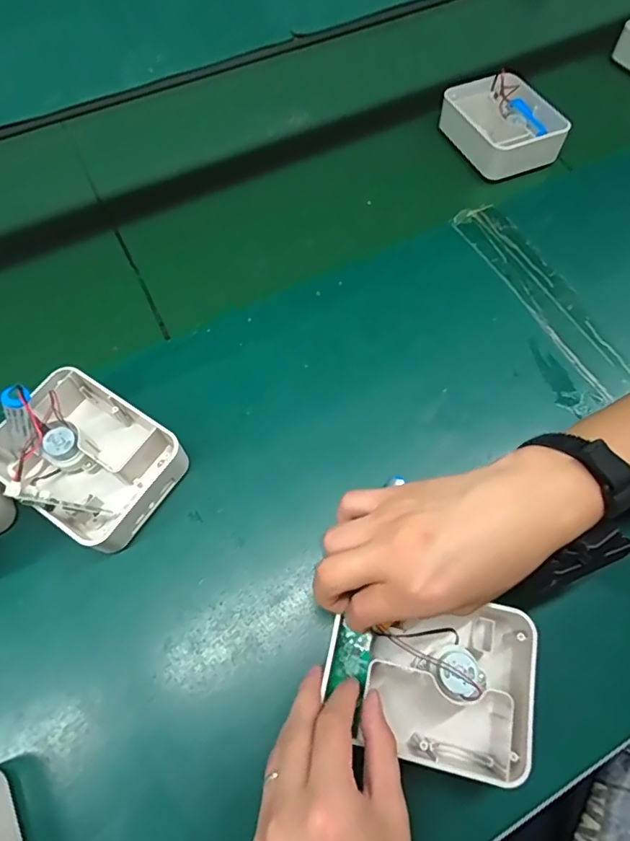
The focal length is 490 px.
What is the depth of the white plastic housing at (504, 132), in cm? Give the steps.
Edge pixels: (454, 86), (546, 166)
Actual span ≈ 14.4 cm
Span in pixels = √((546 - 454)² + (166 - 86)²) = 122 px
Depth = focal length · actual span / span in pixels = 490 · 14.4 / 122 = 57.8 cm
